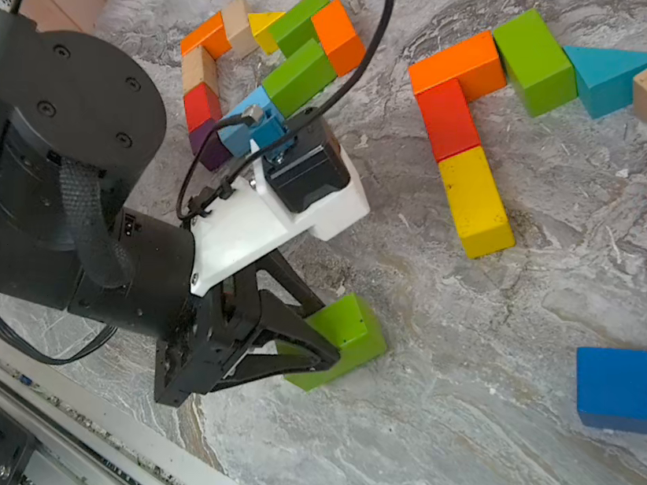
camera-to-blue cube located at (614, 375) distance: 25.0 centimetres
the green block located at (541, 72) major axis length: 6.6 centimetres
viewer distance to the green brick located at (293, 30): 50.7 centimetres
